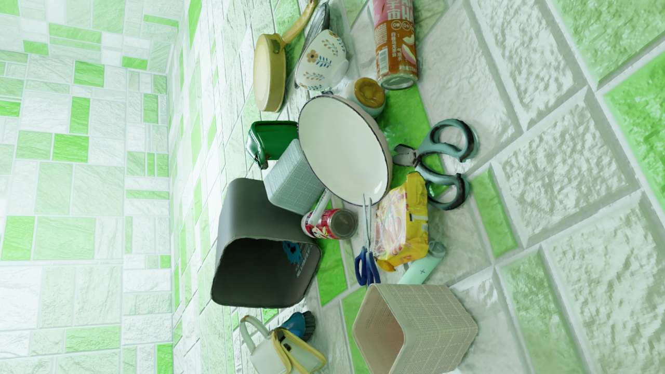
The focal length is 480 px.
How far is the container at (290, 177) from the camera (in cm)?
91.9
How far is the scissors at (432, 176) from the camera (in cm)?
63.8
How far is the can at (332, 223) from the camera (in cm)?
86.1
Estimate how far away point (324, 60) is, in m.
0.83
